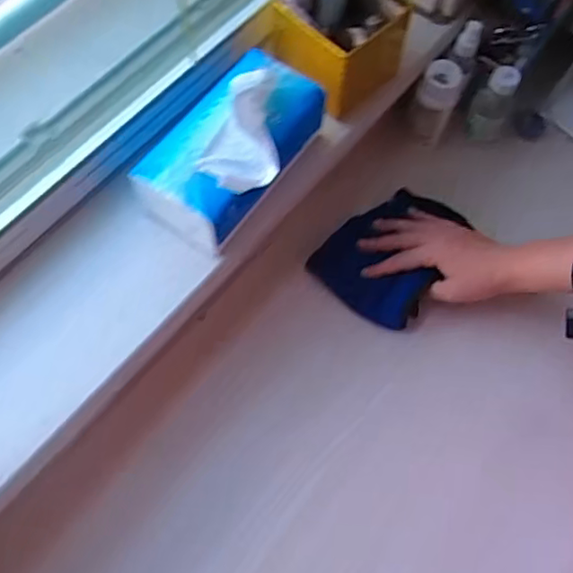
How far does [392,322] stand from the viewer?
686mm

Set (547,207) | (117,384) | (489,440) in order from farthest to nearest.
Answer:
(547,207) → (489,440) → (117,384)

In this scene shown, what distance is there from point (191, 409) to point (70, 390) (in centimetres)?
13.9

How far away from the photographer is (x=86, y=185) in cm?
57.8

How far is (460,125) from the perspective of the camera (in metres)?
0.790

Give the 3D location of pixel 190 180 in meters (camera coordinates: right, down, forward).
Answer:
(-0.083, -0.092, 0.544)

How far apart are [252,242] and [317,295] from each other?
11.5 cm

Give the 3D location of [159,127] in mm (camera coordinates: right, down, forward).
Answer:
(-123, -153, 611)

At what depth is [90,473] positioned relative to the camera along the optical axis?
0.613m

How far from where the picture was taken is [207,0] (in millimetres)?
717

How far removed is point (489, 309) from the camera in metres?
0.661

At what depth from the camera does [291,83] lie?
0.595m

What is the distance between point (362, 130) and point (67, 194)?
0.317 m

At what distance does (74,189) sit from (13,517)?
0.312 metres

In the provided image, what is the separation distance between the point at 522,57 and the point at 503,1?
8.1cm

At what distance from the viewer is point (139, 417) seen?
64.4cm

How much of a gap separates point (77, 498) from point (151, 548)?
0.089 meters

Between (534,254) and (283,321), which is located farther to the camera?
(283,321)

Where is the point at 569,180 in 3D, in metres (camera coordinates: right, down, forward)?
(0.362, -0.136, 0.792)

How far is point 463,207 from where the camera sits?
31.77 inches

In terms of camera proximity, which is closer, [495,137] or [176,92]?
[176,92]

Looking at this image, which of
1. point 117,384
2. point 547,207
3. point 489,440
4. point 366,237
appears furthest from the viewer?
point 547,207

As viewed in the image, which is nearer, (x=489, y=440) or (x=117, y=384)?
(x=117, y=384)
